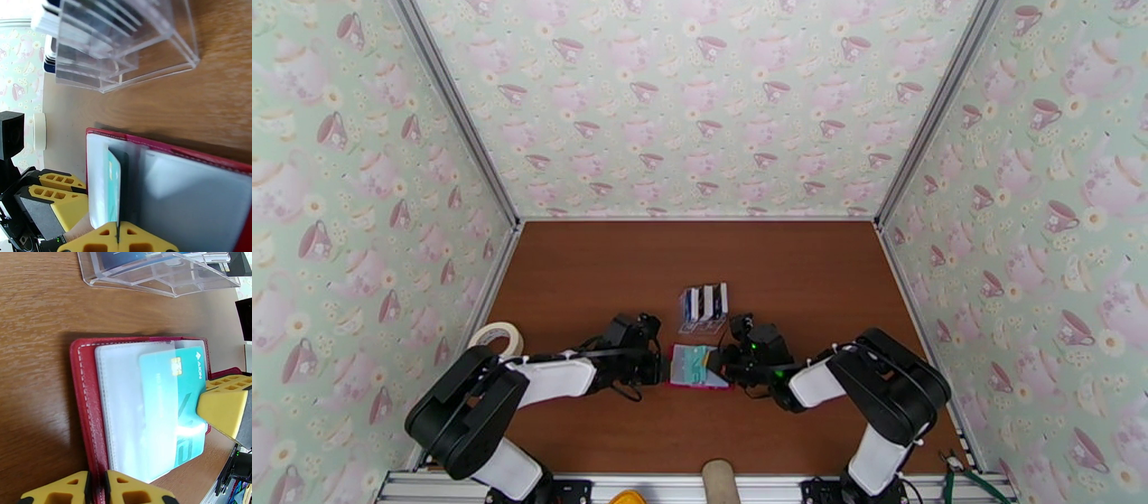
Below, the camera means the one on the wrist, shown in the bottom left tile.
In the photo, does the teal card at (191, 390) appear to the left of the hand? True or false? False
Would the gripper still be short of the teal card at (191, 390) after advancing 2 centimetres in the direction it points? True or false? True
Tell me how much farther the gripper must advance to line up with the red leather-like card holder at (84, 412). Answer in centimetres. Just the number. 0.8
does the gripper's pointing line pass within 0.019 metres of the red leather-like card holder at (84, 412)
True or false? False
